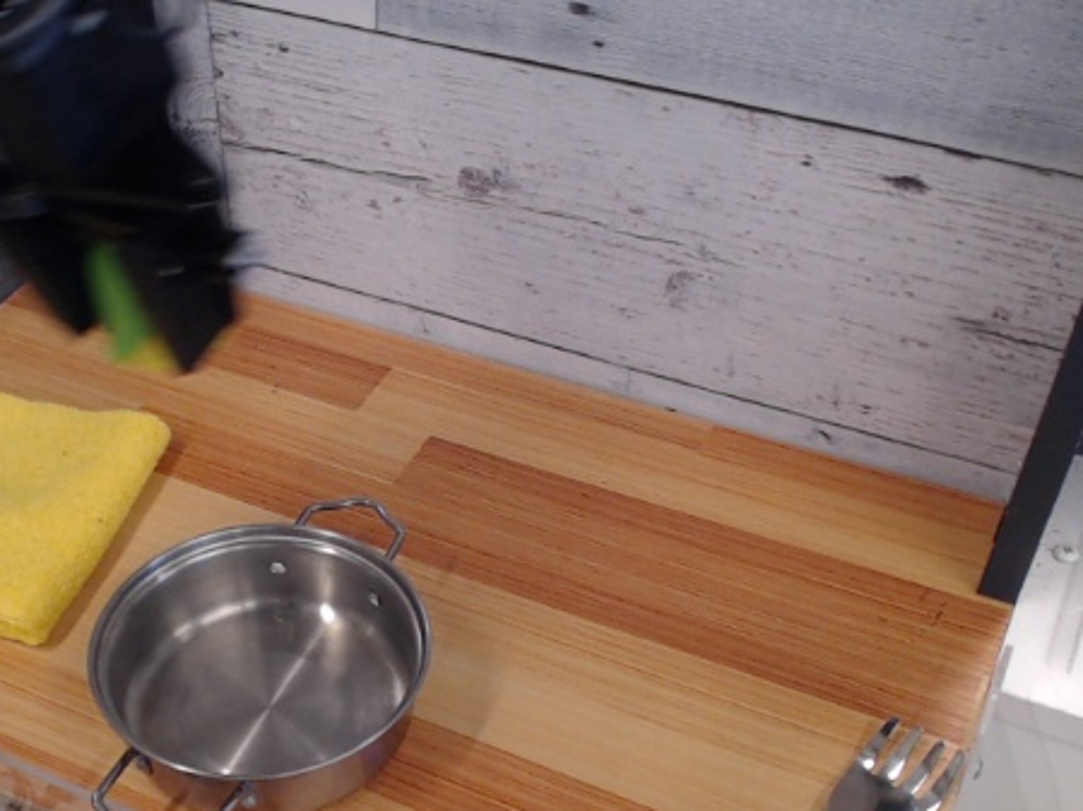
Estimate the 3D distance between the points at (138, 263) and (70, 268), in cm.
5.6
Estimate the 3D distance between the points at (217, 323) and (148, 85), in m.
0.07
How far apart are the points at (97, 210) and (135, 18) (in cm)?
5.2
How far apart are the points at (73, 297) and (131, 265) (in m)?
0.06
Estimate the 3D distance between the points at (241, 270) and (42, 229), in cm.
7.0
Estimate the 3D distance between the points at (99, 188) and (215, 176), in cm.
3.1
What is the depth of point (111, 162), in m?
0.38
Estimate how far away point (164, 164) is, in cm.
37.1
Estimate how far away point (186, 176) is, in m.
0.37
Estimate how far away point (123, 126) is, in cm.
37.7
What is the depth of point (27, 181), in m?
0.38
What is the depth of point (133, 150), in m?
0.38
